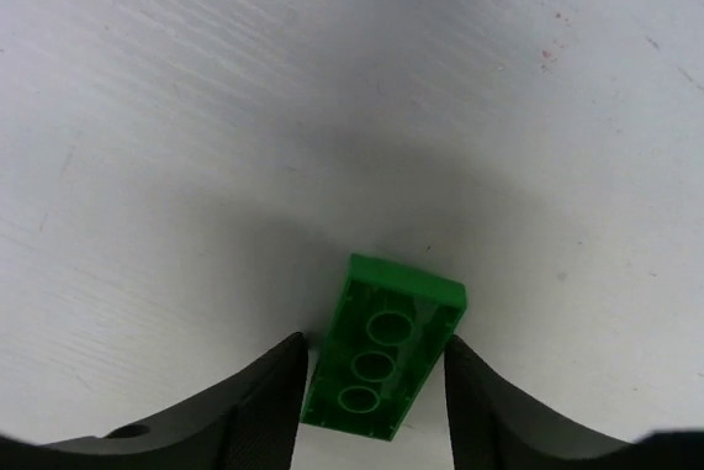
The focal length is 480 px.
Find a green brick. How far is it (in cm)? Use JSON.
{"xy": [398, 312], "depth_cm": 12.7}
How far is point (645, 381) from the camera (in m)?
0.16
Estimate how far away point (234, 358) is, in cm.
15.6
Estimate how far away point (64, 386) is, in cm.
16.7
